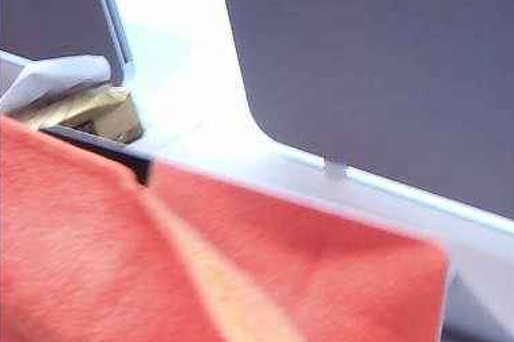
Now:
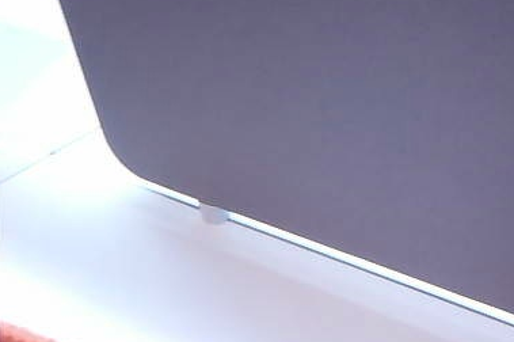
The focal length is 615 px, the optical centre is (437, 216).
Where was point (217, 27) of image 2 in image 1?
[354, 8]
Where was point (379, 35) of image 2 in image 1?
[488, 6]
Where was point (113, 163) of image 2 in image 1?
[253, 130]
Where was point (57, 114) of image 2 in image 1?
[199, 96]
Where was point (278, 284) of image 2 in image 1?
[391, 225]
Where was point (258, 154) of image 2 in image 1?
[379, 114]
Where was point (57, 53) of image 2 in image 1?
[192, 49]
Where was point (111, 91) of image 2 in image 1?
[259, 67]
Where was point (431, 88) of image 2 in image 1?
out of view
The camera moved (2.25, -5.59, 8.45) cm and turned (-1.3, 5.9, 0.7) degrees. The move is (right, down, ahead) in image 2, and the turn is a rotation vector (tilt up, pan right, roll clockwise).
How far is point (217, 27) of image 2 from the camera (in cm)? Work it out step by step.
Match in image 1: (354, 8)
Lens distortion: small
Corrected for the turn = (354, 8) rotated by (1.3, -5.9, -0.7) degrees = (285, -11)
Parallax in x = 285 - 217 = 68 px
Pixels from centre = 285 - 437 = -152 px
Depth = (focal length × move right - pixels from centre × move ahead) / parallax = (615 × 2.25 - (-152) × 8.45) / 68 = (1383.75 - (-1284.4)) / 68 = 2668.15 / 68 = 39.2 cm
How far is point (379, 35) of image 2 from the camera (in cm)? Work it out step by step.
Match in image 1: (488, 6)
Lens distortion: small
Corrected for the turn = (488, 6) rotated by (1.3, -5.9, -0.7) degrees = (422, -9)
Parallax in y = -9 - 35 = -44 px
Pixels from centre = -9 - 216 = -225 px
Depth = (focal length × move down - pixels from centre × move ahead) / parallax = (615 × (-5.59) - (-225) × 8.45) / (-44) = (-3437.85 - (-1901.25)) / (-44) = -1536.6 / (-44) = 34.9 cm
